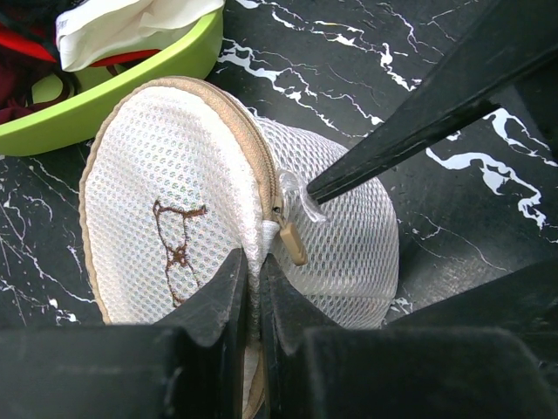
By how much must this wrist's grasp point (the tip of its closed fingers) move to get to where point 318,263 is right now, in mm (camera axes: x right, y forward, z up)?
(28, 27, -5)

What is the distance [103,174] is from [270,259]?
0.118 metres

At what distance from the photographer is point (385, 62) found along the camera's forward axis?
316 millimetres

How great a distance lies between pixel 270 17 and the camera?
34.0 cm

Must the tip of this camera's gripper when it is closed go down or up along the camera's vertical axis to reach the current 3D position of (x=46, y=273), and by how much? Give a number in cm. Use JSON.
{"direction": "down", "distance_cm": 3.4}

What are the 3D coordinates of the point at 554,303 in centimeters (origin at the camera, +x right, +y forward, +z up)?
(6.8, 9.6, -2.3)

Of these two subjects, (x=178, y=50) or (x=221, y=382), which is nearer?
(x=221, y=382)

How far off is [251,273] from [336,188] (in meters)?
0.040

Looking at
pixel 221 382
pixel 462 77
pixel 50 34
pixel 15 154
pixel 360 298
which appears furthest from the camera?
pixel 15 154

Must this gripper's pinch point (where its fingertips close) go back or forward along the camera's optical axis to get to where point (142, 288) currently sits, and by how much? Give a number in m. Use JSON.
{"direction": "forward", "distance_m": 0.038}

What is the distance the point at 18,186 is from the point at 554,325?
390mm

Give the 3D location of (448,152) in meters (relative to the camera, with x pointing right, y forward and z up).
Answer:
(0.128, 0.292, 0.043)

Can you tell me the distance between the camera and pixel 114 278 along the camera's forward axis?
0.662ft

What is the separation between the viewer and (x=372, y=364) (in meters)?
0.032

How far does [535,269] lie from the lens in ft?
0.394

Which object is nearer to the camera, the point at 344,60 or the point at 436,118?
the point at 436,118

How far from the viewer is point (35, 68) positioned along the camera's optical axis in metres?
0.340

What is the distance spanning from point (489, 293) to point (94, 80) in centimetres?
35.4

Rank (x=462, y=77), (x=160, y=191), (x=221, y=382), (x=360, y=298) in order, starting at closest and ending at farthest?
(x=221, y=382), (x=462, y=77), (x=160, y=191), (x=360, y=298)

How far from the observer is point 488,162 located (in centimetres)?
28.7

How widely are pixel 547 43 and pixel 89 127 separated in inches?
12.02

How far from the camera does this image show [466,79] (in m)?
0.086

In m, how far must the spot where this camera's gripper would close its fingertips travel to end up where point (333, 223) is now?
0.053

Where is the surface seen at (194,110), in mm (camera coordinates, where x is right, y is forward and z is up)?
(-34, 152, 40)

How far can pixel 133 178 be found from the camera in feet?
0.588

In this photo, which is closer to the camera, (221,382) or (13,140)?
(221,382)

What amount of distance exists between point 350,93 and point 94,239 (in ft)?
0.735
